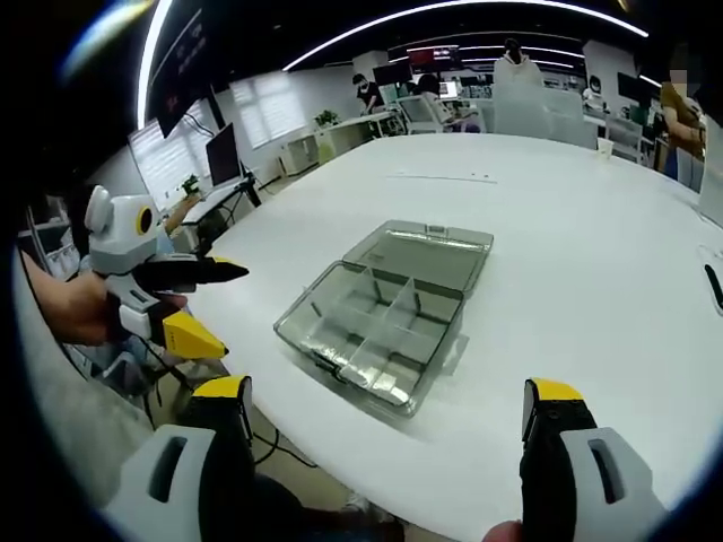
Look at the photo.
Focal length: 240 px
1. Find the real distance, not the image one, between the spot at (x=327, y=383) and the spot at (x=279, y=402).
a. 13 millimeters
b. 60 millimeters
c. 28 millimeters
b. 60 millimeters
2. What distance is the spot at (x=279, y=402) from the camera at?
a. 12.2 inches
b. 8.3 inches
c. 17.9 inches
b. 8.3 inches
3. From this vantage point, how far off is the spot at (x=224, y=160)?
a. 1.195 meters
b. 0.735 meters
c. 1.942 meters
b. 0.735 meters
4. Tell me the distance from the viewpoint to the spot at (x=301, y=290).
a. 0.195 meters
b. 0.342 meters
b. 0.342 meters
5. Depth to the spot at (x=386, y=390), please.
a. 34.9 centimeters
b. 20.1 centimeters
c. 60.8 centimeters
b. 20.1 centimeters
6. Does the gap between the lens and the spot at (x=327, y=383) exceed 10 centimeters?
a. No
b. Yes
b. Yes
